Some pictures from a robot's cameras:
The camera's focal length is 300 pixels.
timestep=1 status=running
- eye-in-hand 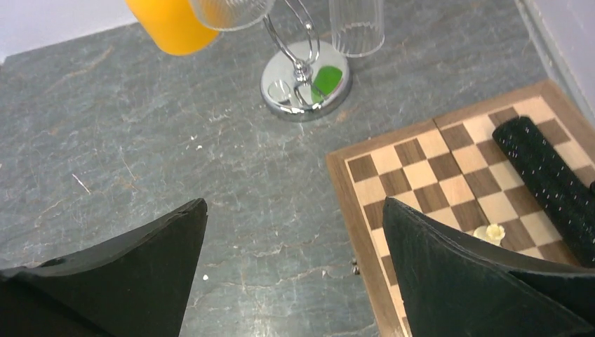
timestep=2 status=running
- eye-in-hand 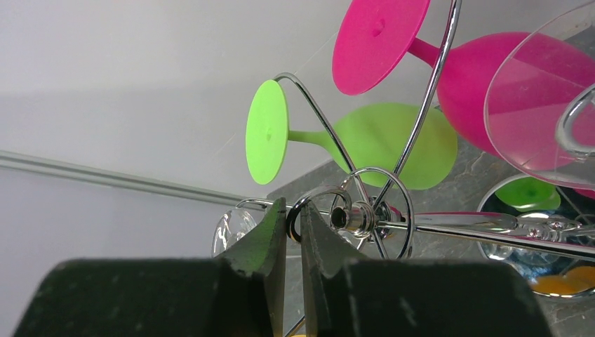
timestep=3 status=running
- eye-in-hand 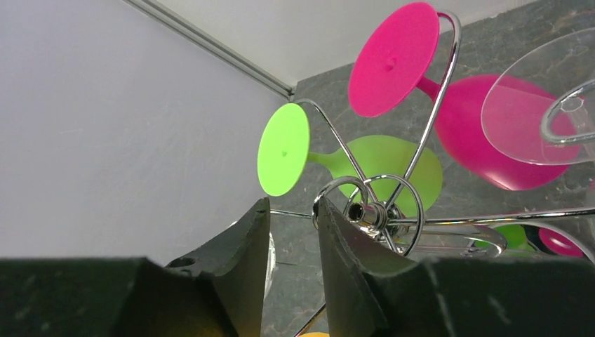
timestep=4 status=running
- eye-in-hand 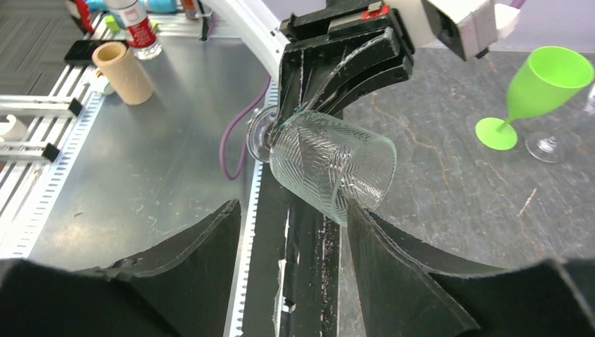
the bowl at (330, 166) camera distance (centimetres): 20
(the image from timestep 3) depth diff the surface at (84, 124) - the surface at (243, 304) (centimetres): 55
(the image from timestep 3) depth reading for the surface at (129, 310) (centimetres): 3
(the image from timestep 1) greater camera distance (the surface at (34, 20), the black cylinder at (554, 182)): surface at (34, 20)
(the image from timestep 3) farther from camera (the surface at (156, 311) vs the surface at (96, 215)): surface at (96, 215)
